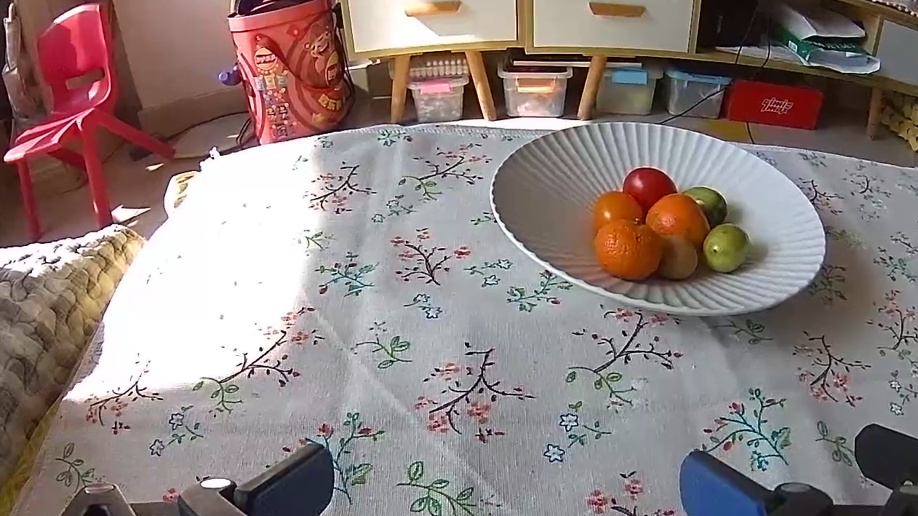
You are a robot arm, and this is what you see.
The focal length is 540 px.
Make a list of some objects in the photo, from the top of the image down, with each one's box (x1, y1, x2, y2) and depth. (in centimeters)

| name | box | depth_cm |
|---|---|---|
| clear plastic storage box | [596, 64, 663, 116] | 117.9 |
| clear plastic storage box | [498, 65, 572, 117] | 117.0 |
| clear plastic storage box | [664, 68, 732, 119] | 118.6 |
| clear plastic storage box | [408, 78, 468, 123] | 117.1 |
| red box | [725, 79, 823, 130] | 118.2 |
| white fluted plate | [491, 123, 826, 317] | 33.7 |
| red tomato | [623, 167, 677, 212] | 32.5 |
| green fruit | [684, 187, 728, 228] | 31.9 |
| orange fruit | [593, 191, 645, 234] | 31.9 |
| orange fruit | [645, 194, 711, 247] | 29.9 |
| orange fruit | [594, 221, 662, 281] | 26.9 |
| green fruit | [703, 224, 749, 273] | 28.1 |

